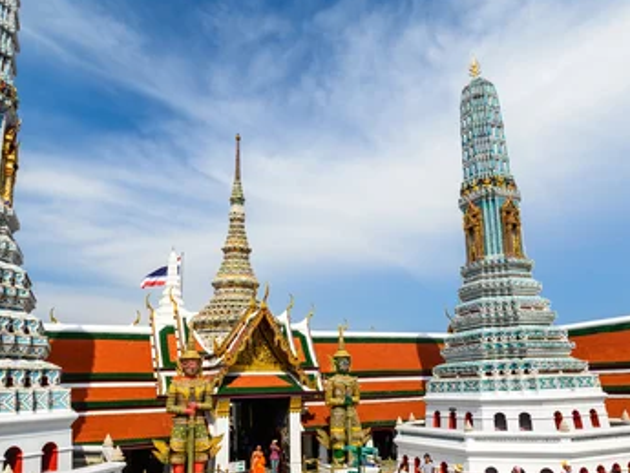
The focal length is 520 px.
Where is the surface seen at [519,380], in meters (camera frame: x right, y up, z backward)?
(7.98, -5.66, -19.84)

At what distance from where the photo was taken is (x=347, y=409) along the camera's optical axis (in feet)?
72.6

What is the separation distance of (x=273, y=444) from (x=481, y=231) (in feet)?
45.5

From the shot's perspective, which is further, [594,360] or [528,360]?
[594,360]

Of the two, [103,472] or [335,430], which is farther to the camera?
[335,430]

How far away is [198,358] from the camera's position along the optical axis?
65.7 ft

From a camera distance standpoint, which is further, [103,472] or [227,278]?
[227,278]

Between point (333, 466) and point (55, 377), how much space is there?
438 inches

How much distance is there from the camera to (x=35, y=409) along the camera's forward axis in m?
12.8

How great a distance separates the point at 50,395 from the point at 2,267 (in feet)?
12.7

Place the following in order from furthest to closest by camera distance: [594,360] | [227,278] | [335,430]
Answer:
1. [227,278]
2. [594,360]
3. [335,430]

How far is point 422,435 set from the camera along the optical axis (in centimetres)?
2177

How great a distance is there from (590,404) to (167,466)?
16.3 meters

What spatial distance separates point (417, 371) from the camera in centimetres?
3131

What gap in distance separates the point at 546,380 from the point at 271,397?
36.7ft

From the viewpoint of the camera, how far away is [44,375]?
1395 centimetres

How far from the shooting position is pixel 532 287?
2310 centimetres

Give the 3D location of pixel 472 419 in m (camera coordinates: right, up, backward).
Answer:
(6.27, -7.32, -20.26)

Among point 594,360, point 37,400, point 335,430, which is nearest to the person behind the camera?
point 37,400

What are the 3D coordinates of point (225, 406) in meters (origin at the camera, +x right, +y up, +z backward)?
(-3.68, -7.08, -21.25)

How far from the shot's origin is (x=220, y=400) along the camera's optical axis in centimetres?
2127

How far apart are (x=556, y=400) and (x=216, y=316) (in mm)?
18592

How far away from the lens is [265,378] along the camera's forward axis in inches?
886
